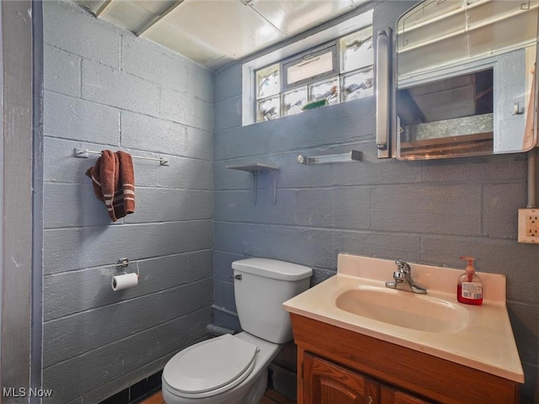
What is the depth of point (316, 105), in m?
1.55
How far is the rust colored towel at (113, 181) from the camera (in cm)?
142.6
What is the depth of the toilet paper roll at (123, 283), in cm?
148.6
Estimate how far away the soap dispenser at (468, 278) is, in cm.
104.3
